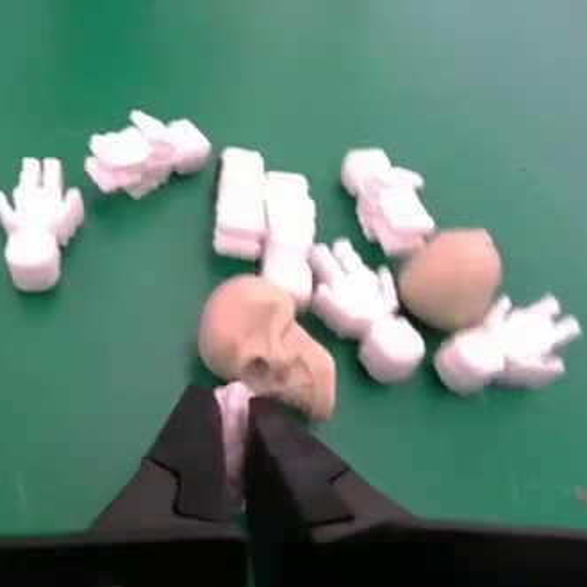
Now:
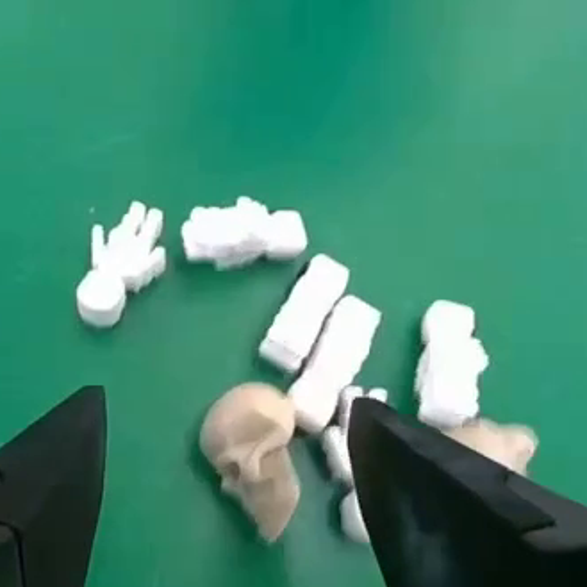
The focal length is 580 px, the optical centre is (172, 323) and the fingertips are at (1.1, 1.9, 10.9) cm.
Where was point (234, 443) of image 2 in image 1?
[245, 338]
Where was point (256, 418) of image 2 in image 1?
[255, 306]
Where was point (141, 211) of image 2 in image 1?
[36, 164]
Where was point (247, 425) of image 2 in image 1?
[249, 316]
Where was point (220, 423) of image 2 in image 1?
[220, 327]
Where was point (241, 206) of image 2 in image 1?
[137, 122]
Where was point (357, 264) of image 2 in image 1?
[263, 146]
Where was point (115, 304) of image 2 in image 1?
[51, 257]
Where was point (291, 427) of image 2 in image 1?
[290, 299]
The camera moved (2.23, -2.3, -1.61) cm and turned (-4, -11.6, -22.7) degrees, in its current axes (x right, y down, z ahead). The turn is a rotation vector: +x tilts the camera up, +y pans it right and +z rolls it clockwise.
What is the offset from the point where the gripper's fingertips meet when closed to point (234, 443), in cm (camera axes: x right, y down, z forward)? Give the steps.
Same point in image 1: (245, 338)
Lens distortion: small
Corrected for the turn = (245, 338) rotated by (4, 11.6, 22.7) degrees = (362, 350)
Disparity in x = 362 - 234 = 128 px
Pixels from centre = 362 - 172 = 190 px
Depth = (focal length · move right - pixels from centre · move ahead) / disparity = (580 · 2.23 - 190 · (-1.61)) / 128 = (1293.4 - (-305.9)) / 128 = 1599.3 / 128 = 12.5 cm
Right of the camera = (x - centre x) · depth / focal length = (234 - 172) · 12.5 / 580 = 1.3 cm
Down from the camera = (y - centre y) · depth / focal length = (443 - 323) · 12.5 / 580 = 2.6 cm
Offset = (right, down, depth) - fingertips = (1.3, 2.6, 12.5) - (1.1, 1.9, 10.9) = (0.2, 0.7, 1.6) cm
Between the fingers? maybe
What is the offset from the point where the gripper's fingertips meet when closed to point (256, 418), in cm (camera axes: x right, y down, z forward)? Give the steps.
Same point in image 1: (255, 306)
Lens distortion: small
Corrected for the turn = (255, 306) rotated by (4, 11.6, 22.7) degrees = (386, 323)
Disparity in x = 386 - 256 = 130 px
Pixels from centre = 386 - 172 = 214 px
Depth = (focal length · move right - pixels from centre · move ahead) / disparity = (580 · 2.23 - 214 · (-1.61)) / 130 = (1293.4 - (-344.54)) / 130 = 1637.94 / 130 = 12.6 cm
Right of the camera = (x - centre x) · depth / focal length = (256 - 172) · 12.6 / 580 = 1.8 cm
Down from the camera = (y - centre y) · depth / focal length = (418 - 323) · 12.6 / 580 = 2.1 cm
Offset = (right, down, depth) - fingertips = (1.8, 2.1, 12.6) - (1.1, 1.9, 10.9) = (0.7, 0.2, 1.7) cm
Between the fingers? no
